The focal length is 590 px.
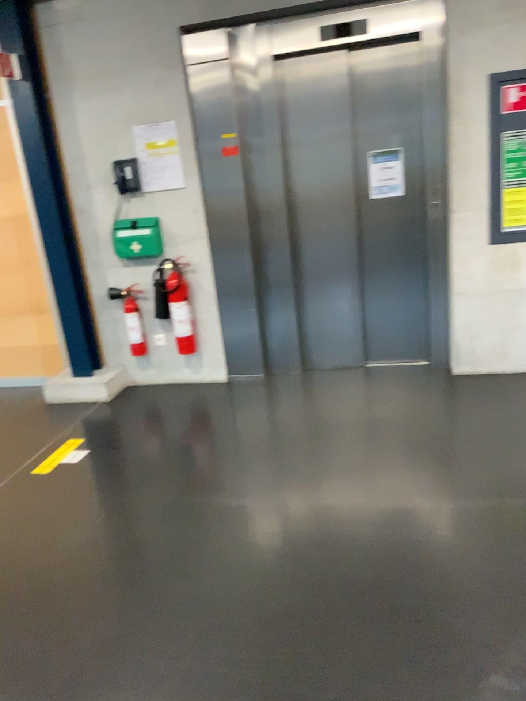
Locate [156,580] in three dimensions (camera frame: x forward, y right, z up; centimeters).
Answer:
(217, -39, -88)

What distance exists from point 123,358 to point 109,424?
32.7 inches

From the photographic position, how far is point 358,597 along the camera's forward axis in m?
1.99

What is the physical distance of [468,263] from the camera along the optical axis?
367 cm

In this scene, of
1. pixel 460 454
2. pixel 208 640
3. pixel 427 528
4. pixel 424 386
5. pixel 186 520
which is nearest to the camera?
pixel 208 640

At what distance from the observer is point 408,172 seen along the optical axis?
3809mm

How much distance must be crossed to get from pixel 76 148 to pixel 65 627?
10.1ft

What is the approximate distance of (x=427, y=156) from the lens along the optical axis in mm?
3744

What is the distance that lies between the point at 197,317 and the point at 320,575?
2.36 m

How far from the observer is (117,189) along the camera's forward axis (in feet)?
13.0

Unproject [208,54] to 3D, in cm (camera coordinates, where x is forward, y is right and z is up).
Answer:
(362, -33, 178)

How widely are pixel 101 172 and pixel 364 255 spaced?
1877 millimetres

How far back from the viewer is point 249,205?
12.6 feet

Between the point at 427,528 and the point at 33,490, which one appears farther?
the point at 33,490

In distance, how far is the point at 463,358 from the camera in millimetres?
3895

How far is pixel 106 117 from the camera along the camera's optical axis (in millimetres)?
3854

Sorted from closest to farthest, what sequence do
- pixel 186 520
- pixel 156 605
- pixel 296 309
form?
pixel 156 605 < pixel 186 520 < pixel 296 309

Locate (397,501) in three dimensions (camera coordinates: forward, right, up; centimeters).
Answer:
(251, 58, -68)

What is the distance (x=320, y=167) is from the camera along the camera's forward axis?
3.87 metres

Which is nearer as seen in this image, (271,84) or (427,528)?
(427,528)

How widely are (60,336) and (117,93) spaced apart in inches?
68.1

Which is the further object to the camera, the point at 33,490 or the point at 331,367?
the point at 331,367

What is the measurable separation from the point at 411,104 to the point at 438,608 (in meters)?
2.98
